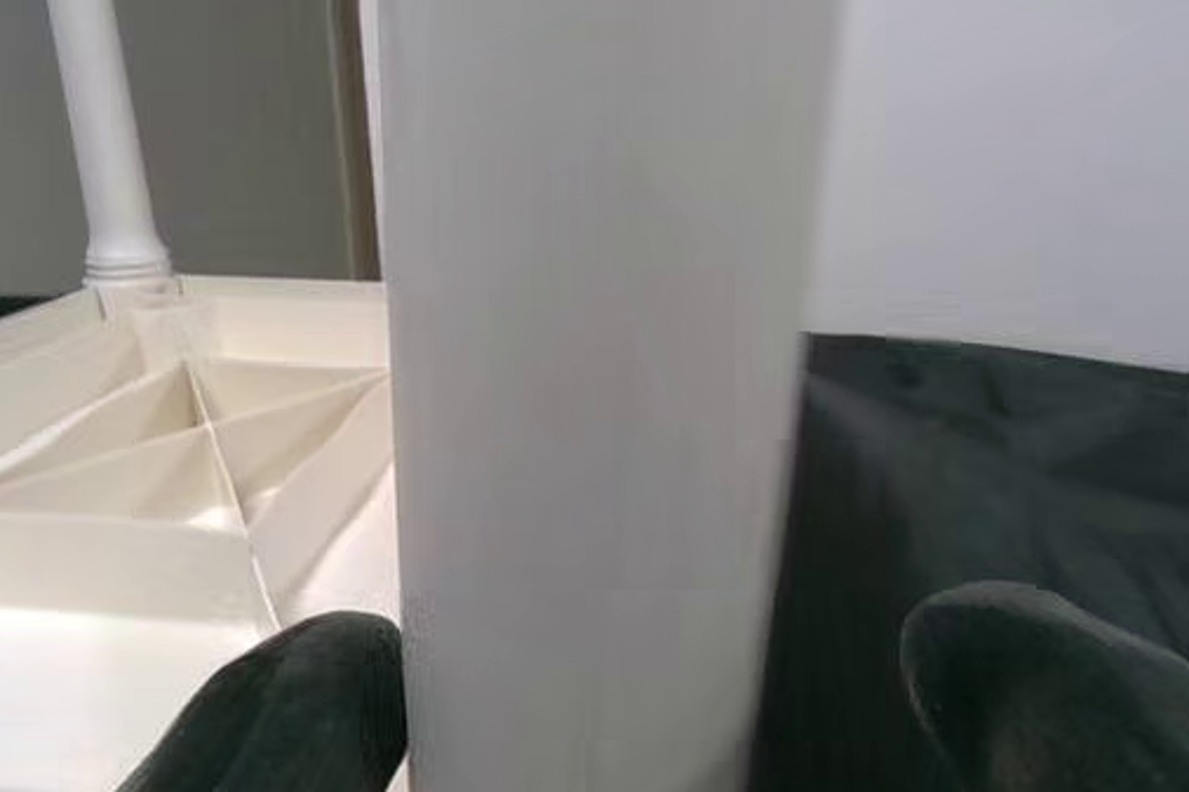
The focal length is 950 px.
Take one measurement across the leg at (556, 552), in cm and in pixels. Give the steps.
Actual size: about 3.0 cm
Opposite edges: (402, 552), (778, 552)
Apparent size = 778 - 402 = 376 px
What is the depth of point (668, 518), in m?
0.067
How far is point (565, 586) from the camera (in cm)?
6.9
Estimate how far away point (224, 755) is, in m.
0.066
